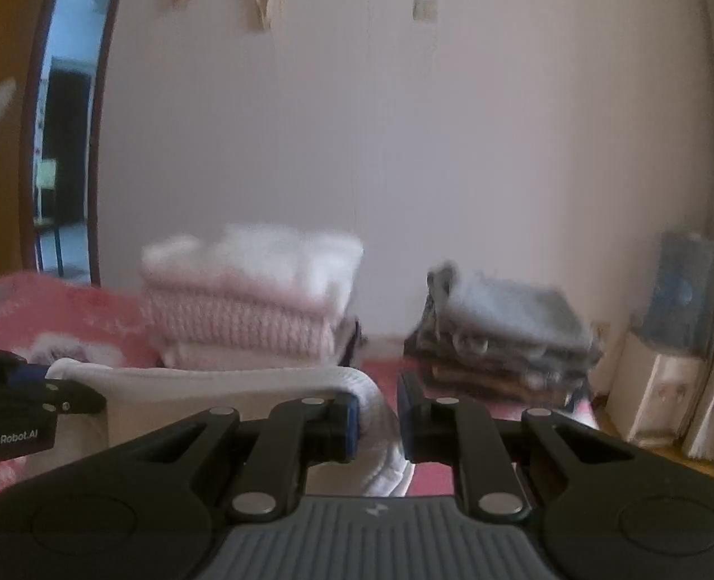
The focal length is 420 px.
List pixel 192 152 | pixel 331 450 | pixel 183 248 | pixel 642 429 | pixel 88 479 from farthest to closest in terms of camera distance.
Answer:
1. pixel 192 152
2. pixel 642 429
3. pixel 183 248
4. pixel 331 450
5. pixel 88 479

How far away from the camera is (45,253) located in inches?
77.52

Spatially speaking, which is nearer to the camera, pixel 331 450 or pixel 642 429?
pixel 331 450

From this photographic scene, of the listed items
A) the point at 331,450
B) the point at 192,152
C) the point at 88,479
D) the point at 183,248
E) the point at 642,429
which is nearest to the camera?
the point at 88,479

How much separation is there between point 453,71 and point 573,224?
0.665 meters

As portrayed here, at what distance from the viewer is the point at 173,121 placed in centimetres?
154.0

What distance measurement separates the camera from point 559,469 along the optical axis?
0.205ft

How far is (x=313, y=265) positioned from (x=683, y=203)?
139.1cm

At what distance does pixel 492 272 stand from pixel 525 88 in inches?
25.85

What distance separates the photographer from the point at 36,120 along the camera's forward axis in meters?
1.743

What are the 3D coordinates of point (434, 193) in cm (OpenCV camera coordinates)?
(26.2, -32.9, 137.9)

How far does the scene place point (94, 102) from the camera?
64.15 inches

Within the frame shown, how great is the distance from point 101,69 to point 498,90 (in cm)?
183.1

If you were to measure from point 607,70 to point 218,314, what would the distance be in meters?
1.416

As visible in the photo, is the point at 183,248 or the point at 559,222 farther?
the point at 559,222

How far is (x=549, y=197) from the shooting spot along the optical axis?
50.62 inches

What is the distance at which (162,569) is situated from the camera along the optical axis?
41 millimetres

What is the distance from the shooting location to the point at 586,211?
1.262m

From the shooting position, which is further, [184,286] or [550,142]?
[550,142]

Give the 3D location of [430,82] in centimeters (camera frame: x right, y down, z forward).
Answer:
(24.2, -70.3, 127.9)

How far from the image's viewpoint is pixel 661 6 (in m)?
0.949

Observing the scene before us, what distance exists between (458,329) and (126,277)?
70.21 inches

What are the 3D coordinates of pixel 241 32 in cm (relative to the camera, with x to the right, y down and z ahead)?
(-46.5, -101.0, 137.7)
